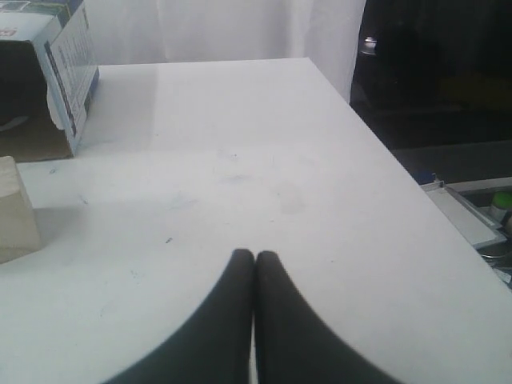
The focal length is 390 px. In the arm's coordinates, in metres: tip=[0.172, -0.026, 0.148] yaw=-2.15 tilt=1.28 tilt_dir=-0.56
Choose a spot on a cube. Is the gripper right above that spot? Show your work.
Cube: pixel (15, 212)
Going straight down, the gripper lands: below the image
Offset right in the image ≈ -0.186 m
Offset up in the image ≈ 0.151 m
Image right, in the arm's axes = (cos(yaw), sin(yaw)) = (cos(-2.15), sin(-2.15)) = (-0.547, -0.837)
Image up, in the arm's axes = (-sin(yaw), cos(yaw)) = (0.837, -0.547)
Move = offset right * image right + offset up * image up = -0.186 * (-0.547, -0.837) + 0.151 * (0.837, -0.547) = (0.228, 0.073) m
Target = tip + move = (0.172, -0.026) + (0.228, 0.073) = (0.400, 0.047) m
Distance to move = sqrt(0.228^2 + 0.073^2) = 0.239 m
Lined up (within 0.02 m)? 0.239 >= 0.02, so no
